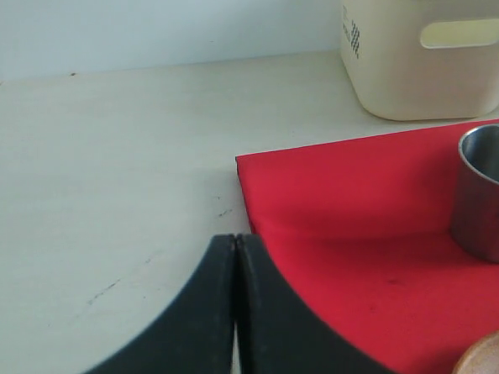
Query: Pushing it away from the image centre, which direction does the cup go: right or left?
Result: right
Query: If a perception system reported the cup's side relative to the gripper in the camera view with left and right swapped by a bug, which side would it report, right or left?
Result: left
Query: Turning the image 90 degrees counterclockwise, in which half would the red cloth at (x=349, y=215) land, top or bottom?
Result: top
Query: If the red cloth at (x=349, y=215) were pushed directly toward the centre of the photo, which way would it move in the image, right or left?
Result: left
